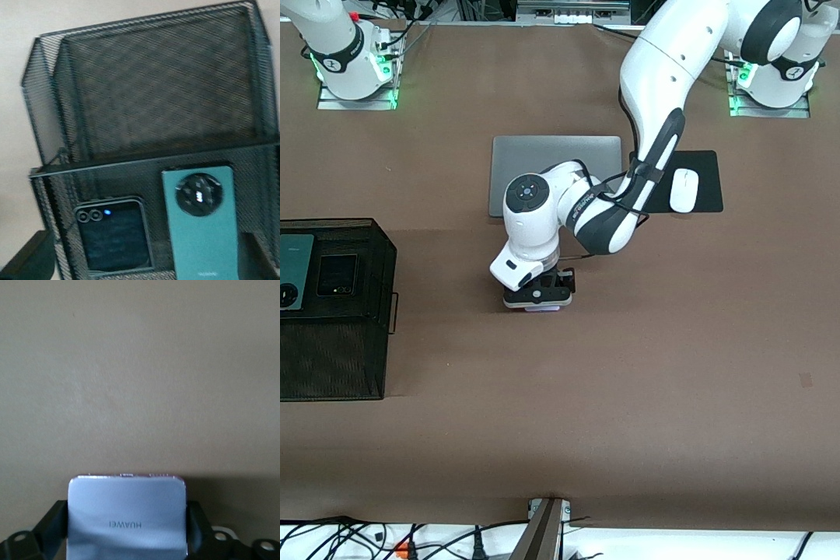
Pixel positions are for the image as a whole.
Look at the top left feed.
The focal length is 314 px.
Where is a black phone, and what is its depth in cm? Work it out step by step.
Location: (112, 234)
Endpoints: (82, 241), (147, 230)
Span in the image = √((147 − 82)² + (241 − 230)²) = 66 px
True span ≈ 7.1 cm
Depth = focal length × true span ÷ span in the image = 314 × 7.1 ÷ 66 = 33.8 cm
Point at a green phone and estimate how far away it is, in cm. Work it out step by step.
Location: (201, 232)
Endpoints: (170, 236), (237, 231)
Span in the image = √((237 − 170)² + (236 − 231)²) = 67 px
True span ≈ 6.9 cm
Depth = focal length × true span ÷ span in the image = 314 × 6.9 ÷ 67 = 32.3 cm
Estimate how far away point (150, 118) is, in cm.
43.4
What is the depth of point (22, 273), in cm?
11.6
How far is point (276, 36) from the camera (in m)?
0.40
